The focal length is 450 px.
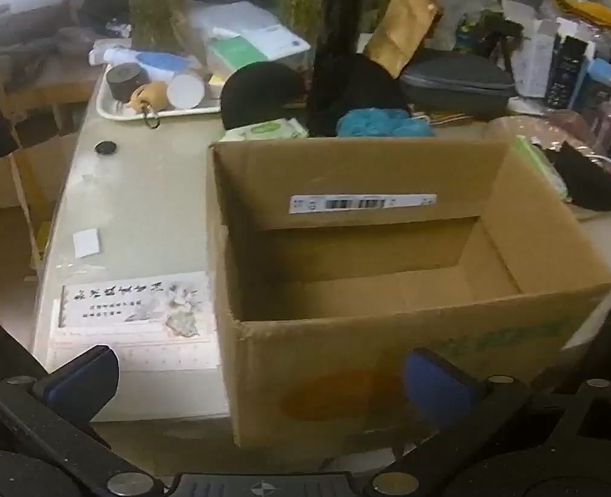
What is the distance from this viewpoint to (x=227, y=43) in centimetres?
61.4

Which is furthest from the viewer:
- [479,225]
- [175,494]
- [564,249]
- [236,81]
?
[236,81]

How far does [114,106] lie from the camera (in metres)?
0.62

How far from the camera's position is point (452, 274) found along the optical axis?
463mm

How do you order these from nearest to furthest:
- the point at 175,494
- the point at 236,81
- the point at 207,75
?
the point at 175,494, the point at 236,81, the point at 207,75

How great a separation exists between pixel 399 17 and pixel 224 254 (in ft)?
1.98

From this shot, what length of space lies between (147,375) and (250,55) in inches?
18.17

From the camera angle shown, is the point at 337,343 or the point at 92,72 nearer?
the point at 337,343

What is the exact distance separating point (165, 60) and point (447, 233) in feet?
1.69

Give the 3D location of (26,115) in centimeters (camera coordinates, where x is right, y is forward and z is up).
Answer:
(-69.6, 93.8, 33.9)

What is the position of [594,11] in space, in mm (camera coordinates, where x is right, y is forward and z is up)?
(683, 769, 537)

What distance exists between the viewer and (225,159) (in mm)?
321

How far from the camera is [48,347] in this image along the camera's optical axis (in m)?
0.36

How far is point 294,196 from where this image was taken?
13.86 inches

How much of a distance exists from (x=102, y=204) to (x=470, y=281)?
16.76 inches

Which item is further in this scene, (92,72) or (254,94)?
(92,72)

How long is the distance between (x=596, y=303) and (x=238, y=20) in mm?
679

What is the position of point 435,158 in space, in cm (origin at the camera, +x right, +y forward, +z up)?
(10.9, 35.7, 7.4)

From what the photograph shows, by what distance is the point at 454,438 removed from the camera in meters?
0.07

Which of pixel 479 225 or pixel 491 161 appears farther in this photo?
pixel 479 225

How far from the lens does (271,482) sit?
6.2 centimetres

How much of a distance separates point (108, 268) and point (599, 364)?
432mm

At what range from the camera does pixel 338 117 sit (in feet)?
1.80
